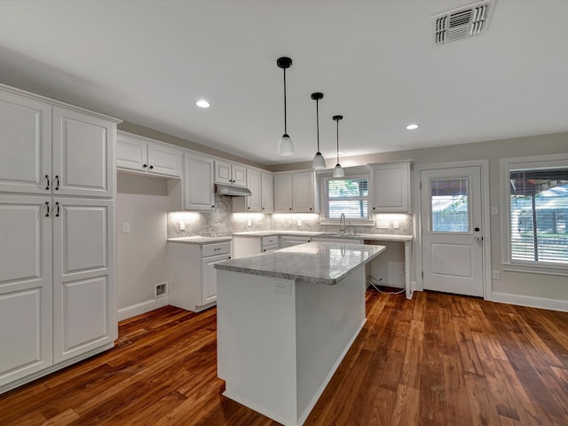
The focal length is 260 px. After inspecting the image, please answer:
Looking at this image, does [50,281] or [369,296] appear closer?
[50,281]

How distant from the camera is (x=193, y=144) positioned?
3.91 meters

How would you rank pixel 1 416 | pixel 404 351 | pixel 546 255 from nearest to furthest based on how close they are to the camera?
1. pixel 1 416
2. pixel 404 351
3. pixel 546 255

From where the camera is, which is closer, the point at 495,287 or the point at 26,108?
the point at 26,108

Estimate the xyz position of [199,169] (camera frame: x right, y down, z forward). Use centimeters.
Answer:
(-121, -62, 376)

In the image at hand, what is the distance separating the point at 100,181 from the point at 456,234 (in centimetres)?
463

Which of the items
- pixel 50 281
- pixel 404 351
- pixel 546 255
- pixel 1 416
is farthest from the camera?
pixel 546 255

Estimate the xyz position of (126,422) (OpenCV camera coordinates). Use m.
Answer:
(-0.97, 1.29, 1.61)

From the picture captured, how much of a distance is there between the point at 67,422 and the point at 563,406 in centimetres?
318

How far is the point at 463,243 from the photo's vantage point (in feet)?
13.0

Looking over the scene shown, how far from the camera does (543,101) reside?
2.53 m

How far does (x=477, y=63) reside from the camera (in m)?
1.88

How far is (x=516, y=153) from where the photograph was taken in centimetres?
367

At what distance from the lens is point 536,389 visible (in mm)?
1898

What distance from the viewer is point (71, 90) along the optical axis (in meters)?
2.27

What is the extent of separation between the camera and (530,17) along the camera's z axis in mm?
1452

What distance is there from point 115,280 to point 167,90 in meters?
1.80

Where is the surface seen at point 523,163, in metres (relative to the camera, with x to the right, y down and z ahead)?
(3.29, -0.68, 3.61)

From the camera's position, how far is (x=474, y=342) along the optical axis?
8.52ft

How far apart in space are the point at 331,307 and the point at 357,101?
6.24 feet

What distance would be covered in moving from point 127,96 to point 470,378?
3726 mm

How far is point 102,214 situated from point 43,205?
0.41 meters

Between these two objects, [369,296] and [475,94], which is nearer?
[475,94]
